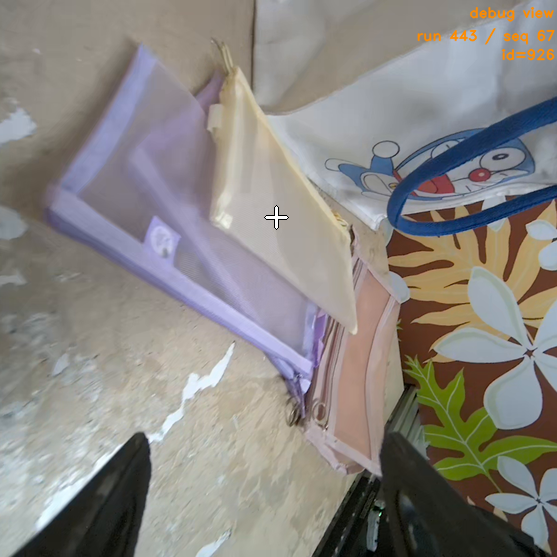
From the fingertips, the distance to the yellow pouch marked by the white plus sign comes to 16 centimetres.
